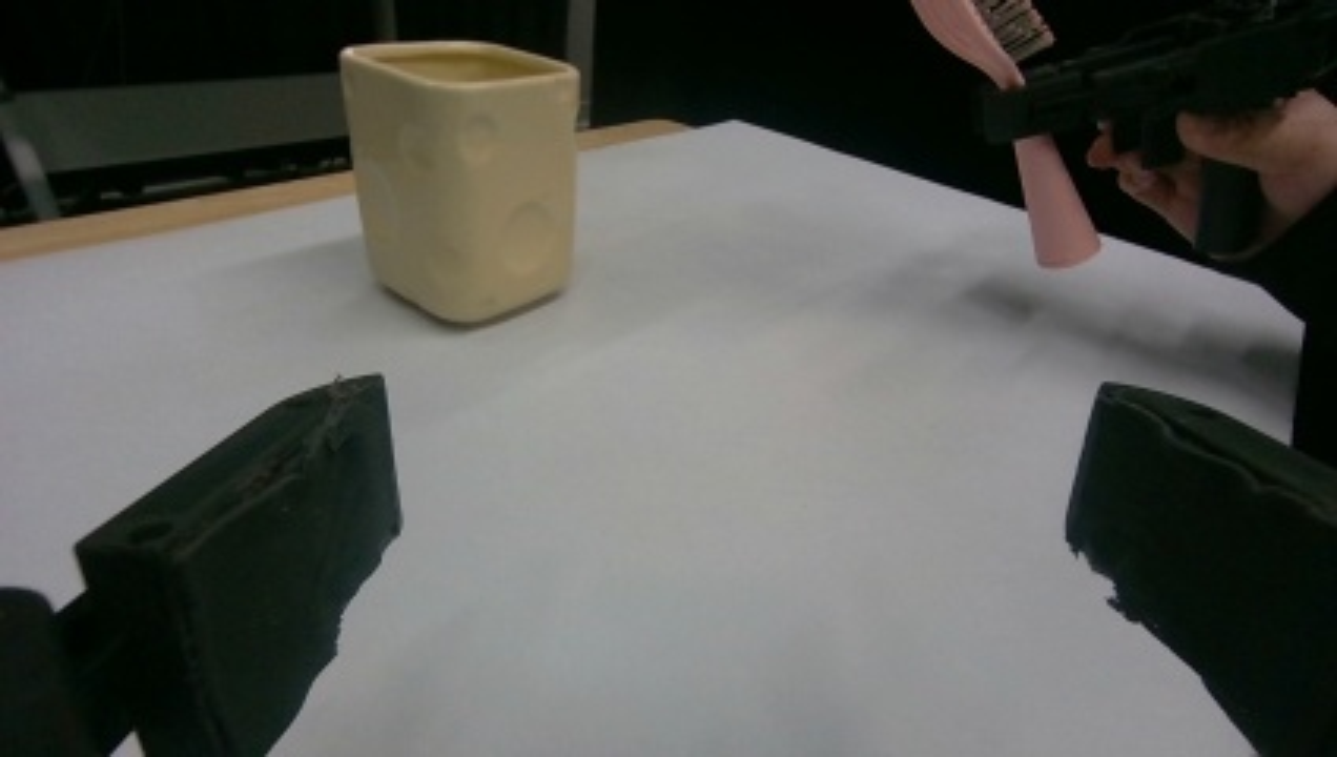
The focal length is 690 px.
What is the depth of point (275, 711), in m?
0.066
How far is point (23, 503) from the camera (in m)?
0.211
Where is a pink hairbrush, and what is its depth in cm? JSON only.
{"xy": [991, 33], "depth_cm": 30.5}
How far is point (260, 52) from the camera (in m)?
1.510
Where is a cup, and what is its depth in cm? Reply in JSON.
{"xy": [461, 105], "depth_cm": 26.2}
